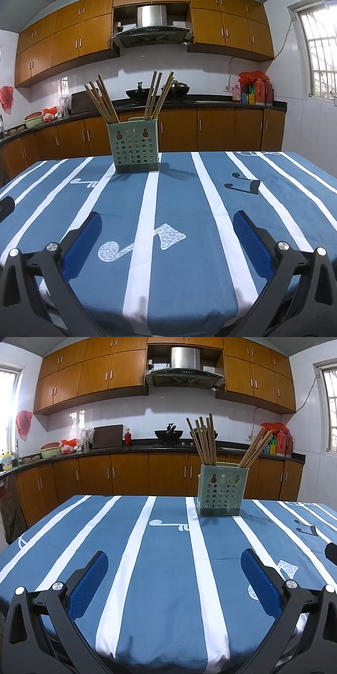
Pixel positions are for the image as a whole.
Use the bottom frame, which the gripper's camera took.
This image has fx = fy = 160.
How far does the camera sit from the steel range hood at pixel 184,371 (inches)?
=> 47.8 inches
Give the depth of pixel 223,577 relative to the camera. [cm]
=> 22.8 centimeters
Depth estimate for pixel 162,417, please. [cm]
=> 180.6 centimeters
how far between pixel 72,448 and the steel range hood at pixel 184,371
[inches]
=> 65.8 inches
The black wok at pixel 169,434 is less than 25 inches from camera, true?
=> No
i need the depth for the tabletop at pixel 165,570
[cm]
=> 24.8 centimeters
